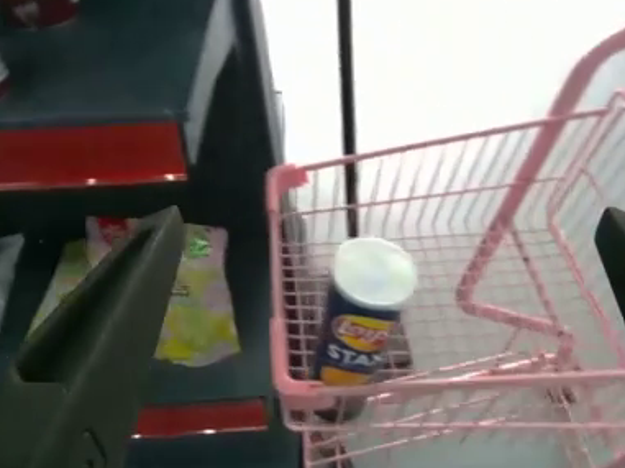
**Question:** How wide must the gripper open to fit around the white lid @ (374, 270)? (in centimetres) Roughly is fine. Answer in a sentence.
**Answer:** The span of the white lid @ (374, 270) from edge to edge is 7 cm.

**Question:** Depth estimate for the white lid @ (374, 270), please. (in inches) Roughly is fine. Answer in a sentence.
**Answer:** Relative to the camera, the white lid @ (374, 270) sits at a depth of 17 in.

